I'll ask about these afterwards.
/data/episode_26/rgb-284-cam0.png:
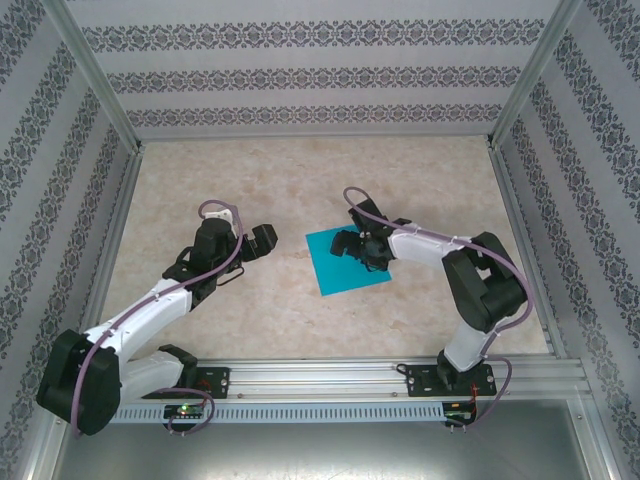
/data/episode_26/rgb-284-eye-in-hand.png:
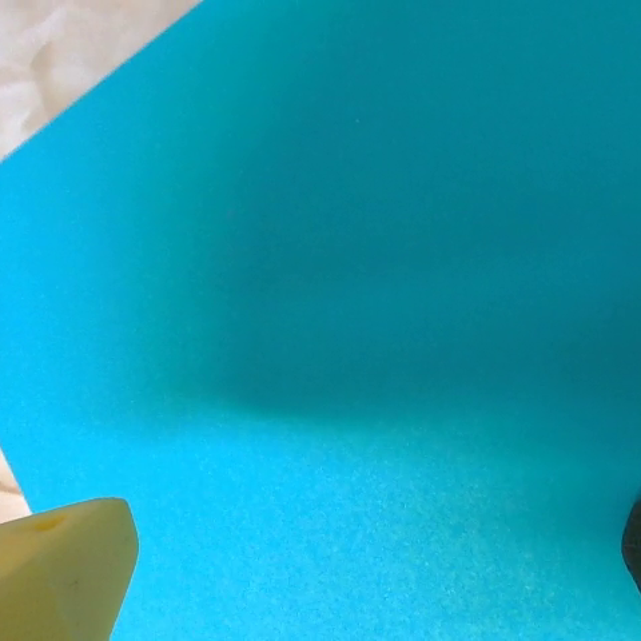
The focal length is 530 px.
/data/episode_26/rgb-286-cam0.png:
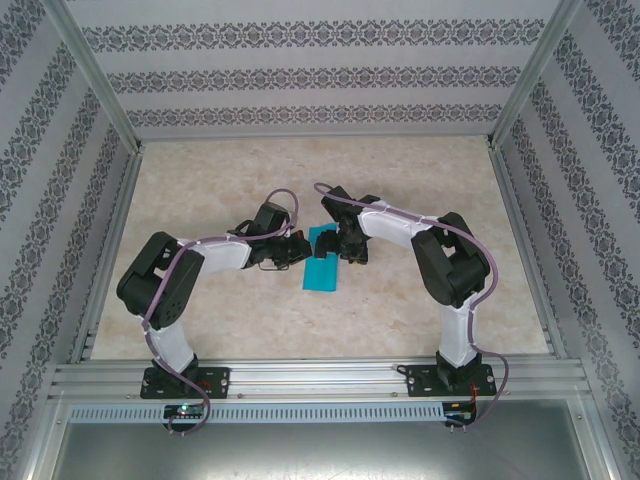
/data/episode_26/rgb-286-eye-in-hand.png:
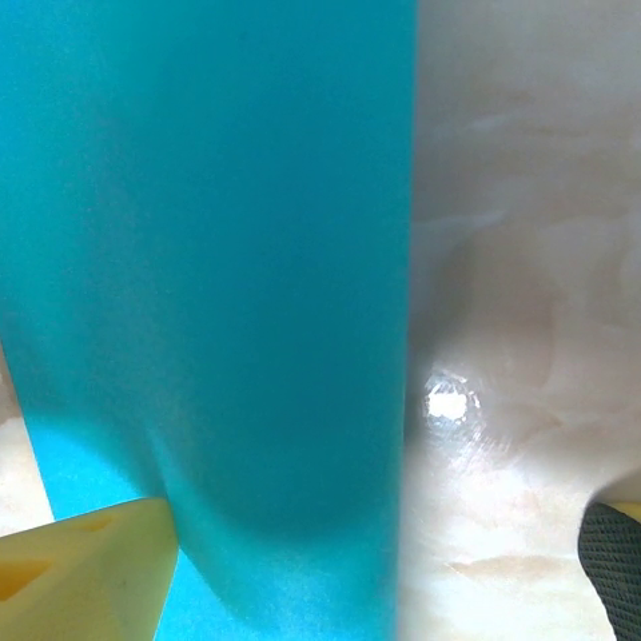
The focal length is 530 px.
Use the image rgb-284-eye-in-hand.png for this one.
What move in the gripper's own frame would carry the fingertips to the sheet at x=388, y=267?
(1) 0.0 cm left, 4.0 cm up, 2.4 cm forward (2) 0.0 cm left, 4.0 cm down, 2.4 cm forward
(1)
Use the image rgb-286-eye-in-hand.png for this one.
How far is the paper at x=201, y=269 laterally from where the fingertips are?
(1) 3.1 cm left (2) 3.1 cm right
(1)
